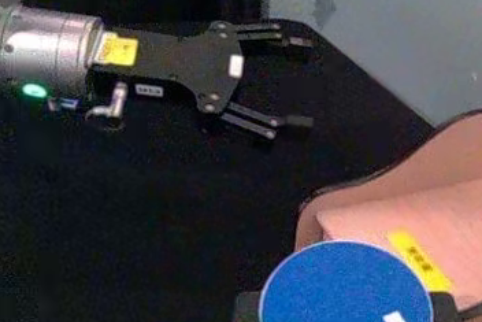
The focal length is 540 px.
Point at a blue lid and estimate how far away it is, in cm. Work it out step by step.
Pixel: (345, 313)
Edge pixels: (260, 316), (432, 316)
Size in the image = 432 − 260 = 172 px
Real size ≈ 4.6 cm
Distance = focal length × real size / size in the image = 540 × 4.6 / 172 = 14.4 cm
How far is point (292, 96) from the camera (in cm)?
64.8
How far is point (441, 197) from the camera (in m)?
0.355
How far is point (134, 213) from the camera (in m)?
0.437
